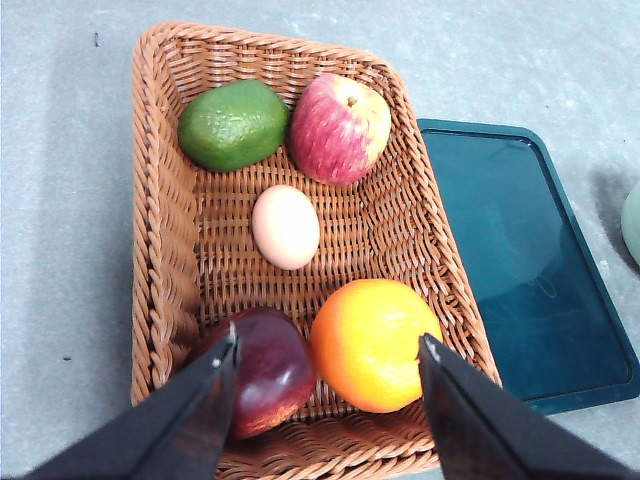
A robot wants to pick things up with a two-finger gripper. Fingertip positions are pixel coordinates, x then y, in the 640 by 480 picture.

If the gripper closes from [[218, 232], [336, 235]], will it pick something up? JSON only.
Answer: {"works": true}

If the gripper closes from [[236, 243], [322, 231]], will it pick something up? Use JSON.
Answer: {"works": true}

